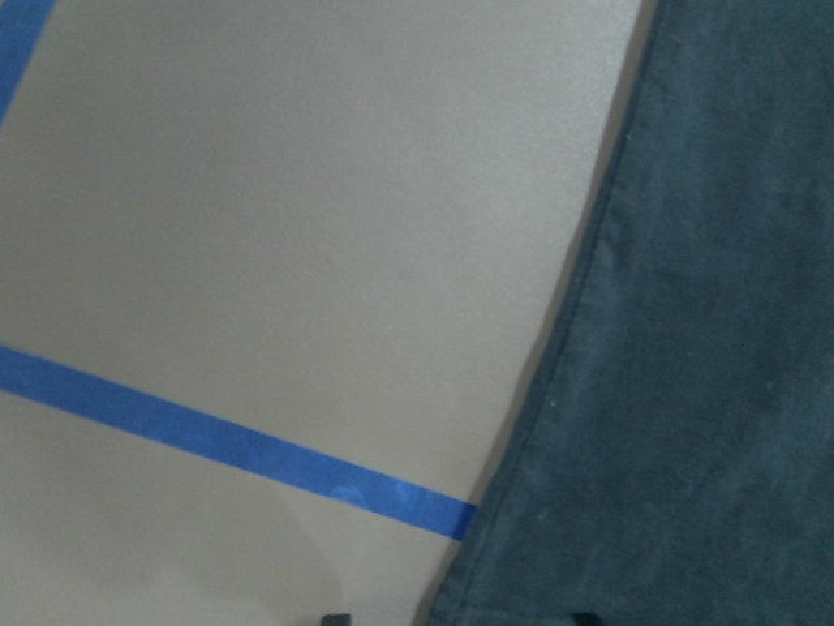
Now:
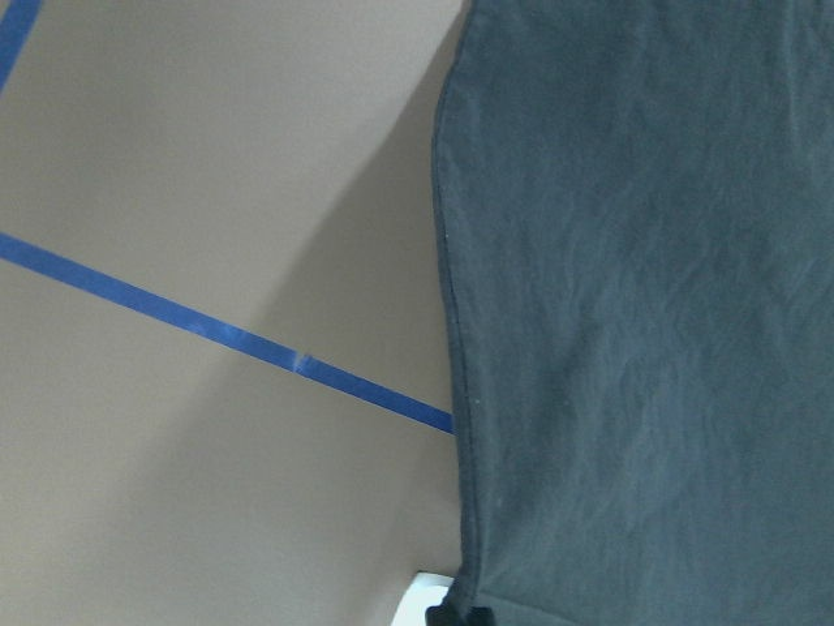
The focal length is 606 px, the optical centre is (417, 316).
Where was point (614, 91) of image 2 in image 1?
out of view
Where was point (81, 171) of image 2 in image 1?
[145, 231]
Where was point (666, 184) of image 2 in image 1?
out of view
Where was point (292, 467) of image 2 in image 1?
out of view
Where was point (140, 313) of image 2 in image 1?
[248, 471]
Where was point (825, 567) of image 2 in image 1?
out of view
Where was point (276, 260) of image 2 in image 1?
[474, 356]
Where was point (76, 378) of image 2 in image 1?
[143, 600]
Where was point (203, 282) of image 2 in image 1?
[354, 406]
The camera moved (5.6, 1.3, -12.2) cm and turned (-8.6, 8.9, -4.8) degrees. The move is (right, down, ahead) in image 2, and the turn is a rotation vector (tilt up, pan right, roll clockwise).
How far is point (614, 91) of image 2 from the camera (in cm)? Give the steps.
Match in image 1: out of view, so can't triangulate
Depth by eye: about 29.7 cm
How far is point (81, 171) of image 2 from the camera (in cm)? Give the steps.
Match in image 1: (145, 231)
Lens distortion: small
Without the rotation = (145, 231) rotated by (8.6, -8.9, 4.8) degrees = (22, 93)
Disparity in y = 93 - 171 = -78 px
Pixels from centre = 93 - 316 = -223 px
Depth = (focal length * move down - pixels from centre * move ahead) / disparity = (606 * 1.3 - (-223) * (-12.2)) / (-78) = (787.8 - 2720.6) / (-78) = -1932.8 / (-78) = 24.8 cm
